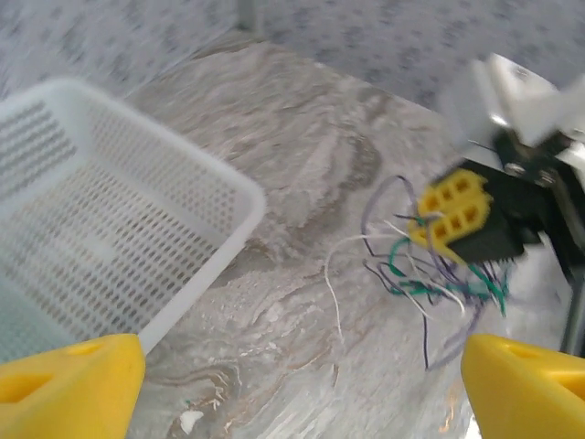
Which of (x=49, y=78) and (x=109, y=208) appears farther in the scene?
(x=49, y=78)

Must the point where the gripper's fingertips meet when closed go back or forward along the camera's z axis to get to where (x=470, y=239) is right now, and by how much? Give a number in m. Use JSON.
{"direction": "forward", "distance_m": 0.116}

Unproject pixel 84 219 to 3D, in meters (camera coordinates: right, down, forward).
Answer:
(-0.270, -0.001, 0.452)

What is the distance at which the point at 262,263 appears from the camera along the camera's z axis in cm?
43.8

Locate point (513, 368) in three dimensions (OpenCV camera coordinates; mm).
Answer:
(45, 30, 73)

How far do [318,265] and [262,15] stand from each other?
23.57 inches

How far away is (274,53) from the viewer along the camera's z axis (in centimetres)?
69.4

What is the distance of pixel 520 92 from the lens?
0.484 ft

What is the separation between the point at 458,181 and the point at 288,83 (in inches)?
19.13

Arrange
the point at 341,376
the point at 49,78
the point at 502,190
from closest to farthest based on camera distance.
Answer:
the point at 502,190 < the point at 341,376 < the point at 49,78

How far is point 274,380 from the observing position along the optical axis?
0.364 metres

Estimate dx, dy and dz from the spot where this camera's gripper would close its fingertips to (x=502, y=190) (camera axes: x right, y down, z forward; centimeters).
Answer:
(11.3, -5.1, 10.5)

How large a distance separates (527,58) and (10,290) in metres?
0.764

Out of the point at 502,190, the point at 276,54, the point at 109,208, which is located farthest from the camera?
the point at 276,54

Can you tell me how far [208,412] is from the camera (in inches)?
13.55

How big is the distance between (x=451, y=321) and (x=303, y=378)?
0.594 ft

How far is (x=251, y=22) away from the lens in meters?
0.767

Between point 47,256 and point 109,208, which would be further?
point 109,208

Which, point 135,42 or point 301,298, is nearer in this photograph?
point 301,298

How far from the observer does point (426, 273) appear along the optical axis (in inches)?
17.39

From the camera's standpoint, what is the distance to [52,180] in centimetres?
48.0

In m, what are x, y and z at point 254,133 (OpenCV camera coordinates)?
(-0.067, -0.137, 0.565)

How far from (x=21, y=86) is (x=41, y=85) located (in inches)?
2.46

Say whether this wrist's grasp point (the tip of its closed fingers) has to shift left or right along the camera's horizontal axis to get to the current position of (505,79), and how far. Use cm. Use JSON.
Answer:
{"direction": "right", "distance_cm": 8.7}

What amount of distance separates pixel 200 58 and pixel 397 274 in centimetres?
53.6

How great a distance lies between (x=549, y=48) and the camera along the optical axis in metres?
0.524

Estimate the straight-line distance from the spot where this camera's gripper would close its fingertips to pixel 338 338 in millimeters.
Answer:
316
